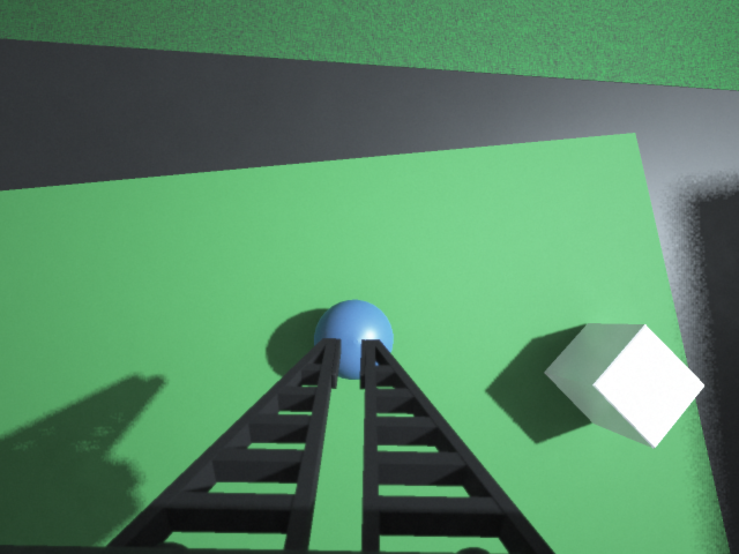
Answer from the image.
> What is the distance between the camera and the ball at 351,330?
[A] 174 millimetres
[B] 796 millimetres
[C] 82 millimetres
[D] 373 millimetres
A
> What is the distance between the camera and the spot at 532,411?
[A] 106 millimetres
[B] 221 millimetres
B
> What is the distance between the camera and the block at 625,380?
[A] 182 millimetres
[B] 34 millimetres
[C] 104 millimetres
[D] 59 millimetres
A
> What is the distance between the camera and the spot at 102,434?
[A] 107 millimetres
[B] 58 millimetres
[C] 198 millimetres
C
